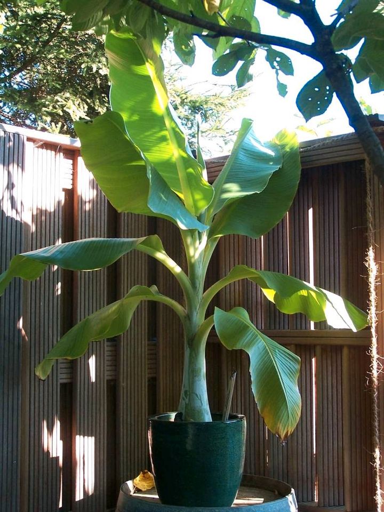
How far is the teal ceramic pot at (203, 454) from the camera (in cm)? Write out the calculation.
Edges: (149, 457), (245, 457)
True size: about 27.9 cm
Size in the image = 245 - 149 = 96 px
Focal length: about 600 px
Distance = focal length * true size / size in the image = 600 * 27.9 / 96 = 174.4 cm
